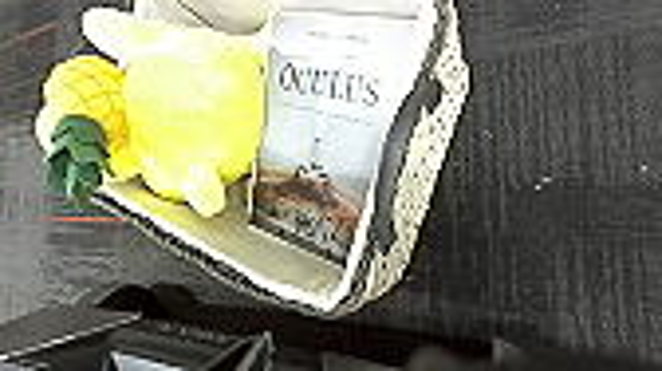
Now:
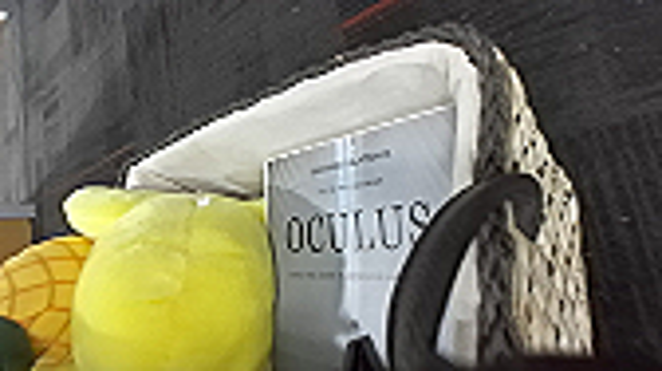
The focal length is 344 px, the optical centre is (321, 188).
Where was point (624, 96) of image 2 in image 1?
[512, 33]
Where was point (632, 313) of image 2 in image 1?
[480, 209]
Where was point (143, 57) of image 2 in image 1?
out of view
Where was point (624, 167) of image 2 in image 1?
[500, 92]
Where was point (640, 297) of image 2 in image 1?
[488, 197]
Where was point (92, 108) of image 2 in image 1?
out of view
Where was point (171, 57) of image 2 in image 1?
out of view
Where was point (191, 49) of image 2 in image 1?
out of view
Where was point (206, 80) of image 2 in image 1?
out of view
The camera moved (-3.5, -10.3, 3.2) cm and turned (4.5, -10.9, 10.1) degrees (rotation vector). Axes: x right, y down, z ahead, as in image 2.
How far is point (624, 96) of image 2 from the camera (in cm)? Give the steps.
Same point in image 1: (512, 33)
Lens distortion: small
Corrected for the turn = (512, 33) rotated by (-4.5, 10.9, -10.1) degrees = (566, 8)
Disparity in y = 8 - 96 = -88 px
Pixels from centre = 8 - 188 = -180 px
Depth = (focal length × move down - pixels from centre × move ahead) / disparity = (344 × (-10.3) - (-180) × 3.2) / (-88) = (-3543.2 - (-576)) / (-88) = -2967.2 / (-88) = 33.7 cm
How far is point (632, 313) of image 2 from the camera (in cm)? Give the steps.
Same point in image 1: (480, 209)
Lens distortion: small
Corrected for the turn = (480, 209) rotated by (-4.5, 10.9, -10.1) degrees = (573, 202)
Disparity in y = 202 - 313 = -111 px
Pixels from centre = 202 - 188 = 14 px
Depth = (focal length × move down - pixels from centre × move ahead) / disparity = (344 × (-10.3) - 14 × 3.2) / (-111) = (-3543.2 - 44.8) / (-111) = -3588 / (-111) = 32.3 cm
